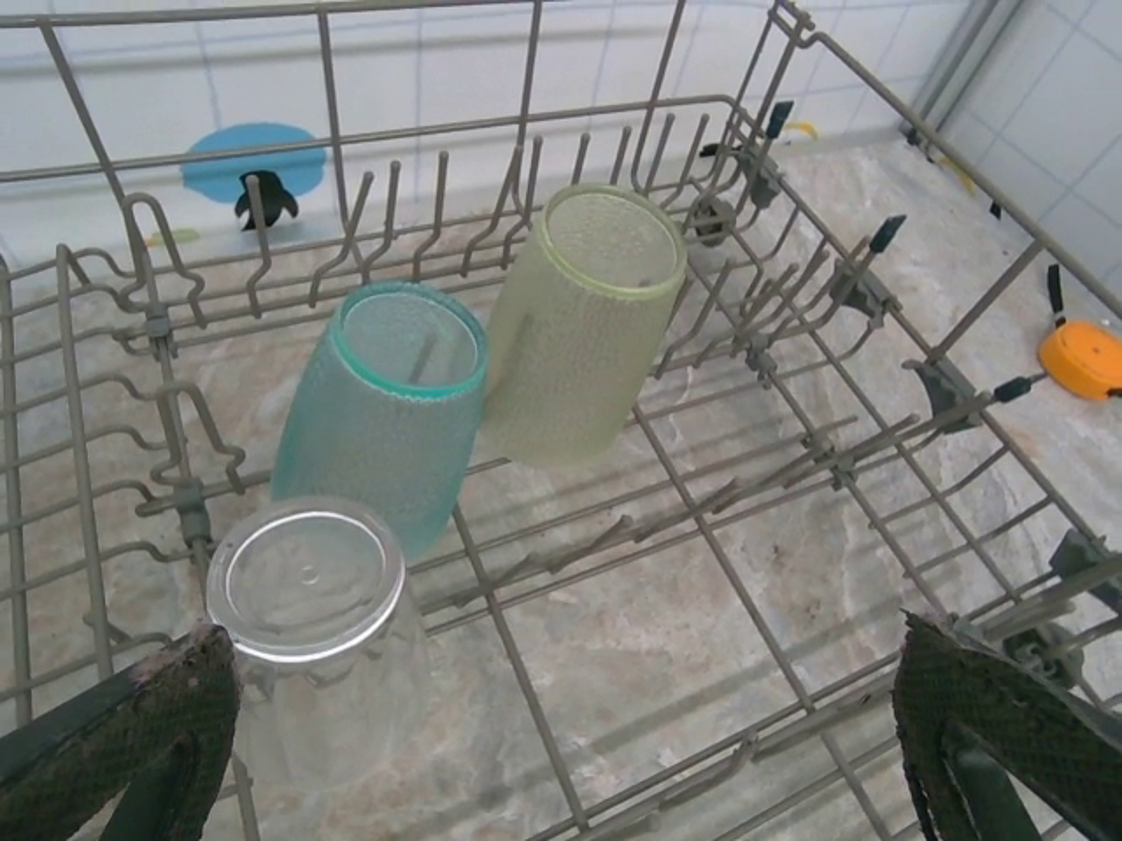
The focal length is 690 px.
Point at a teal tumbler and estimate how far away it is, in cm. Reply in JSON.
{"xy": [388, 403], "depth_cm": 22.0}
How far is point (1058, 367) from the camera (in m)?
0.481
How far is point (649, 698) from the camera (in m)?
0.316
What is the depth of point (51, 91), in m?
0.366
